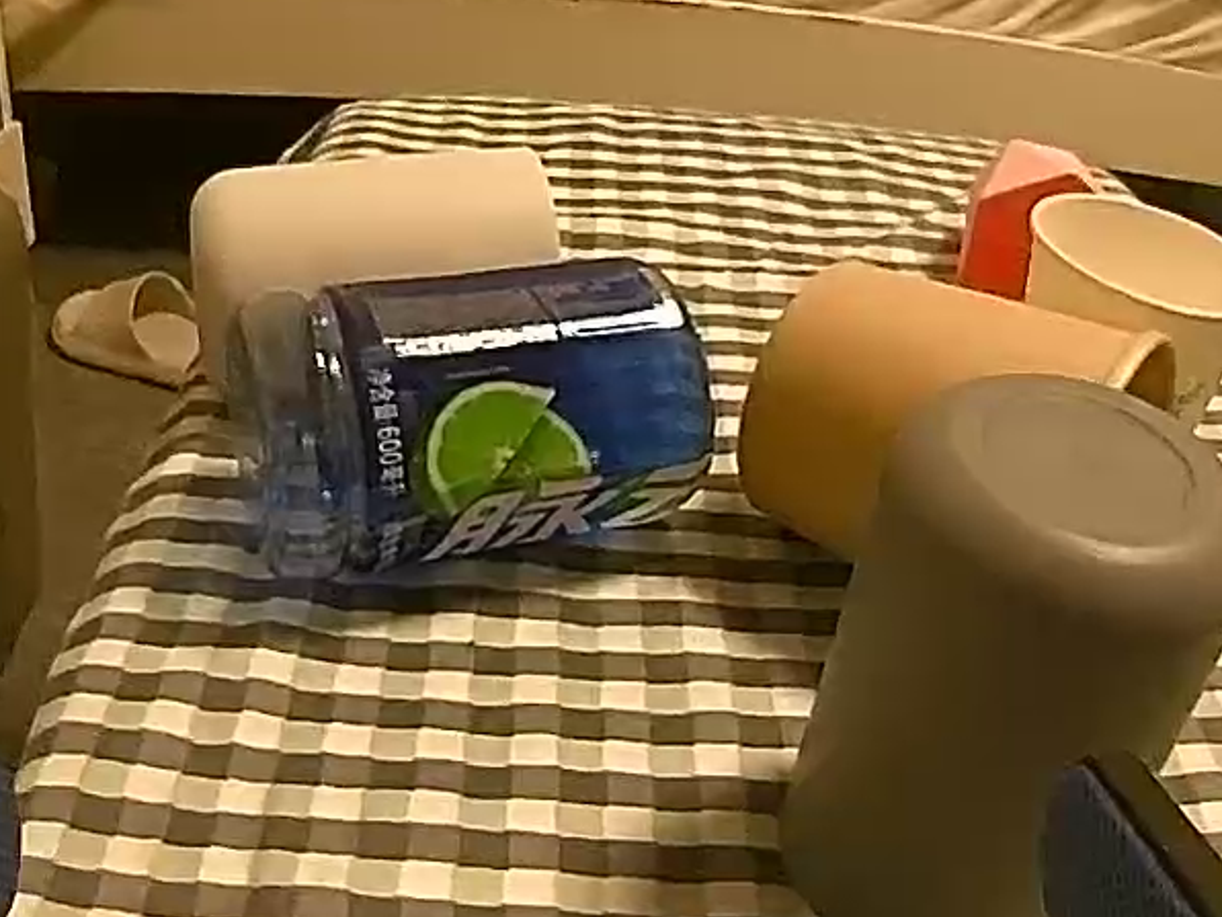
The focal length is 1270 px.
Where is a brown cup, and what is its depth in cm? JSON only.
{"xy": [862, 343], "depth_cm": 29.1}
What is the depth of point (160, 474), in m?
0.341
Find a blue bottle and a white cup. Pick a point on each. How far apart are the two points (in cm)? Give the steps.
Blue bottle: pixel (509, 409), depth ≈ 28.8 cm
White cup: pixel (1169, 251), depth ≈ 33.7 cm
Gap across the image ≈ 19.9 cm
Depth gap = 33.7 - 28.8 = 4.9 cm
Distance = √(gap across the image² + depth gap²) = √(19.9² + 4.9²) = 20.5 cm
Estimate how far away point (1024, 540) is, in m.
0.180
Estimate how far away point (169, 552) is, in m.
0.313
